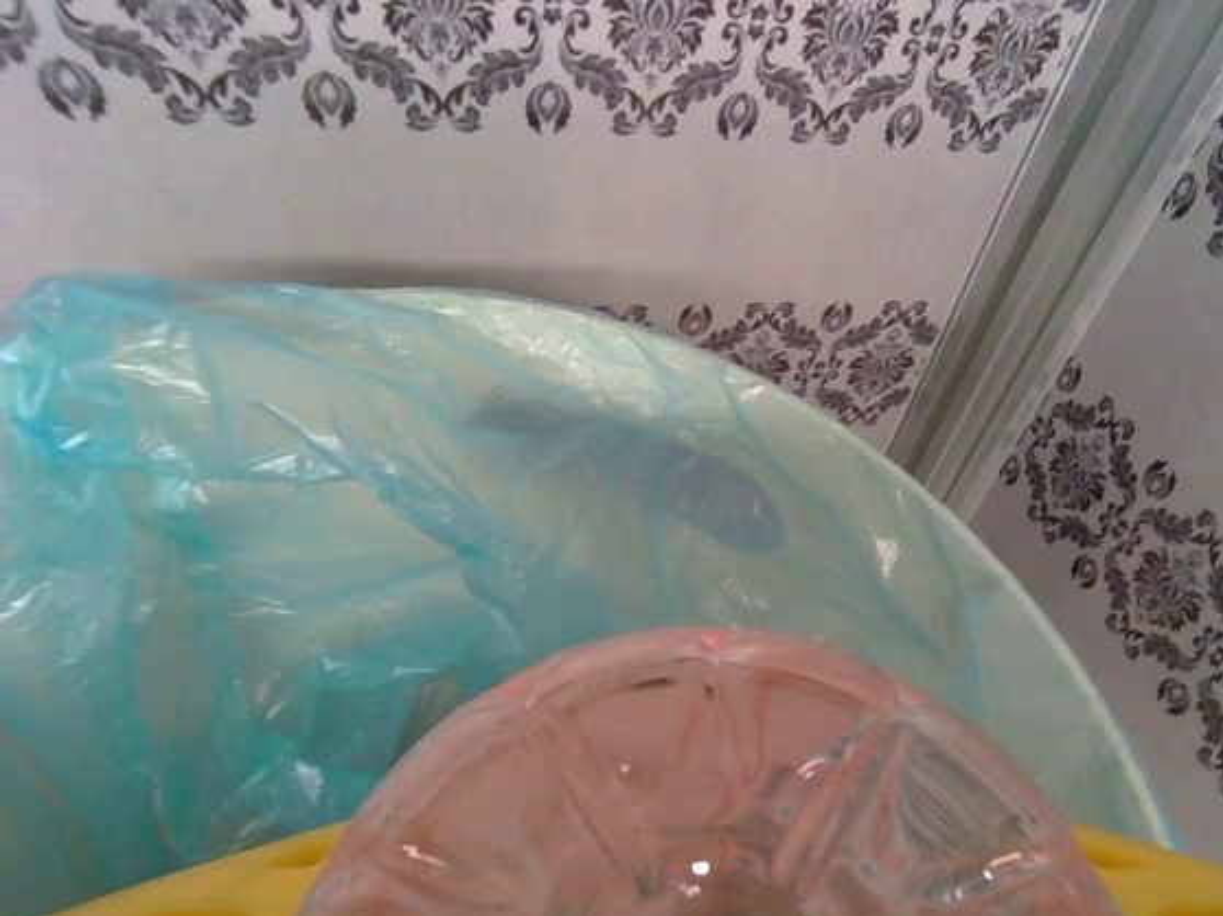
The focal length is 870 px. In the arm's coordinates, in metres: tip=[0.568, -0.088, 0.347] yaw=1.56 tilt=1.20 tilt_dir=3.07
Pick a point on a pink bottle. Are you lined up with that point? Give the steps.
Pink bottle: pixel (709, 838)
Going straight down, the gripper lands at: (707, 860)
Error right in the picture ≈ -0.005 m
Error up in the picture ≈ -0.010 m, after correcting for the viewing angle (in raw pixels, the point is above the landing spot)
Picture right, in the arm's axes = (cos(yaw), sin(yaw)) = (cos(1.56), sin(1.56)) = (0.011, 1.000)
Picture up, in the arm's axes = (-sin(yaw), cos(yaw)) = (-1.000, 0.011)
Move = error right × picture right + error up × picture up = -0.005 × (0.011, 1.000) + (-0.010) × (-1.000, 0.011) = (0.010, -0.005) m
Goal = tip + move = (0.568, -0.088) + (0.010, -0.005) = (0.578, -0.093) m
Distance to move = √(0.010² + (-0.005)²) = 0.011 m
Lined up (within 0.02 m)? 0.011 < 0.02, so yes
